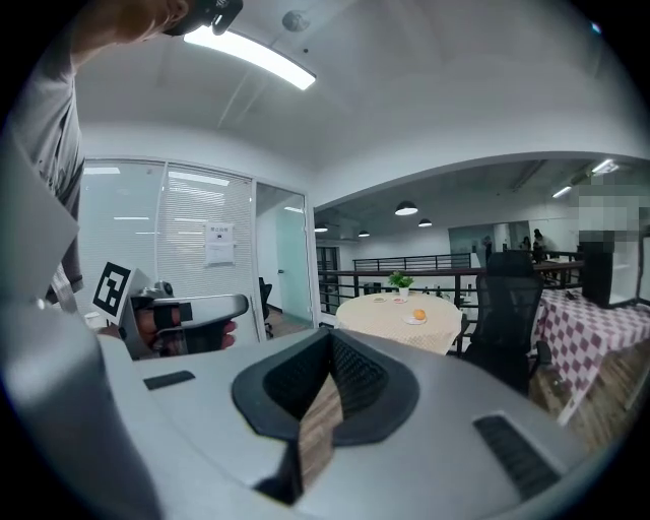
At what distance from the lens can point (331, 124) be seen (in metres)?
2.303

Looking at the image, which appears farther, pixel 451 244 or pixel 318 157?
pixel 451 244

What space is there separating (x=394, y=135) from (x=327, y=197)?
4.552 feet

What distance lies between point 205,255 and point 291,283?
1660mm

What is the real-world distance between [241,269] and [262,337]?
930 mm

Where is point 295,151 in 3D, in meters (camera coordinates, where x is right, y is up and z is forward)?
(-0.625, 1.882, 2.408)

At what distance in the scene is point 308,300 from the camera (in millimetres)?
2552

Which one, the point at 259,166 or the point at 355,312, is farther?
the point at 259,166

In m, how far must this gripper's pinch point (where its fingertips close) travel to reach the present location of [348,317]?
1.112

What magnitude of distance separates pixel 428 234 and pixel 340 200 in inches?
221.30

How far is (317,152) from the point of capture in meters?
2.663

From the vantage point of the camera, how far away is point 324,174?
2.538m

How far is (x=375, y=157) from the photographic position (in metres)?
1.884

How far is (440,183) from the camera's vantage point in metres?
4.194

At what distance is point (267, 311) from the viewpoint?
226.3 cm

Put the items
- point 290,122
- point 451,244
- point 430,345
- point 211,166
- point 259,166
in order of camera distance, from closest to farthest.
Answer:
point 430,345
point 211,166
point 259,166
point 290,122
point 451,244

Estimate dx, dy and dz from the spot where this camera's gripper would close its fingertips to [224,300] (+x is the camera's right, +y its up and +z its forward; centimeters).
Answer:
(-11.3, 0.3, 4.5)

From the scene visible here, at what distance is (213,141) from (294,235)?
1927 millimetres

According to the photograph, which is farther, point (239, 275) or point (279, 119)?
point (279, 119)

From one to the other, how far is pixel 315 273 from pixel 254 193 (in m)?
1.558

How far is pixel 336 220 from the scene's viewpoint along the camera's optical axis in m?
5.930

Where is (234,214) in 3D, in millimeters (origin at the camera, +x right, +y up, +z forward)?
(-1170, 508, 1661)

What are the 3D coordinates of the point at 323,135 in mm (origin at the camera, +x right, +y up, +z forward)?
(-122, 2356, 2530)

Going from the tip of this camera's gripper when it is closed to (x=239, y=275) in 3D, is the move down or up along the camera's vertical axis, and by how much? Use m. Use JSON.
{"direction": "down", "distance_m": 0.182}

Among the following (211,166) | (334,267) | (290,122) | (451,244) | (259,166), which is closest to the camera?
(211,166)

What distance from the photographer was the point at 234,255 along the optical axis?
1643mm

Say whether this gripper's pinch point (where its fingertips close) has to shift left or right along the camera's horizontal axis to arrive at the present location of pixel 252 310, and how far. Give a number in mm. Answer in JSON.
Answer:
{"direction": "left", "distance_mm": 954}
